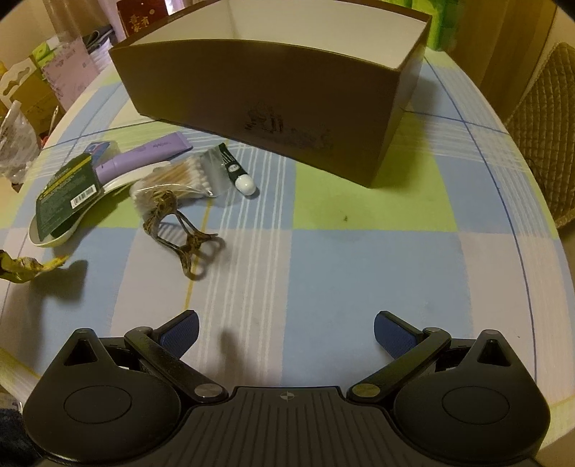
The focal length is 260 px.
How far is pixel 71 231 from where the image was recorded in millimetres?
216

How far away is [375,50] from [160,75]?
297 millimetres

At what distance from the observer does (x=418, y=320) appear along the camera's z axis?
0.580 feet

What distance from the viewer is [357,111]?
16.6cm

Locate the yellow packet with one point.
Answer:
(22, 269)

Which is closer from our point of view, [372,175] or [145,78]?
[372,175]

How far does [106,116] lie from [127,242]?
0.29 meters

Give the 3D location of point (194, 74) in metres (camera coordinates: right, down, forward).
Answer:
(-0.088, -0.165, 0.204)

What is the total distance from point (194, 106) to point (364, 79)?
19.0cm

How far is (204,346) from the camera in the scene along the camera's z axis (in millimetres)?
180

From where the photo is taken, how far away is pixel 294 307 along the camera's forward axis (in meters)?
0.19

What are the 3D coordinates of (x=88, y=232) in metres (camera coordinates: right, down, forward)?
(-0.213, -0.017, 0.231)

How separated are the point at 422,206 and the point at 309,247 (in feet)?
0.37

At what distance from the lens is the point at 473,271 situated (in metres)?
0.19

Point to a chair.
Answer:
(546, 126)

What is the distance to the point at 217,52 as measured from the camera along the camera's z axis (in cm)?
17.2

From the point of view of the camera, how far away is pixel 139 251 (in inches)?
8.54

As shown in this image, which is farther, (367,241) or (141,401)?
(367,241)

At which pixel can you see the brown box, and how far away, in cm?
(270, 108), 20.6 cm

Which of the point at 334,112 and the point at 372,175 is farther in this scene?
the point at 372,175
